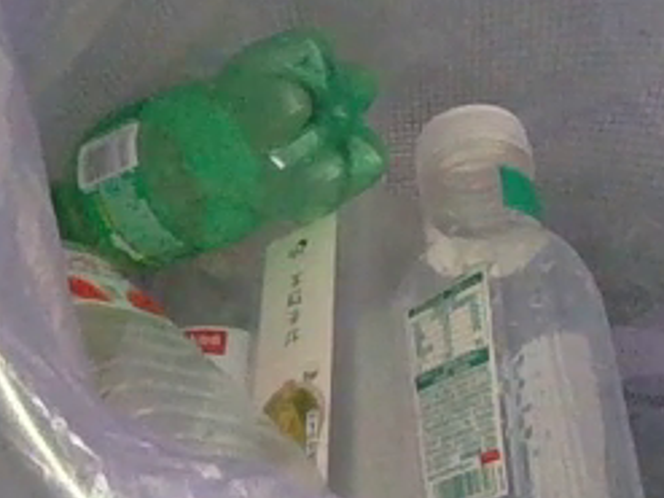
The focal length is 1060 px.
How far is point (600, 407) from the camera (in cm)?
30.7
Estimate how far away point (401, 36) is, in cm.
36.5
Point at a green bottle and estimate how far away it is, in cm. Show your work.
Position in the image: (219, 152)
Opposite edges: (182, 84), (258, 236)
Size in the image = √((258 - 182)² + (236 - 84)²) = 170 px
Real size ≈ 5.8 cm
Distance = focal length · real size / size in the image = 1060 · 5.8 / 170 = 36.2 cm
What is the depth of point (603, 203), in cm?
35.8
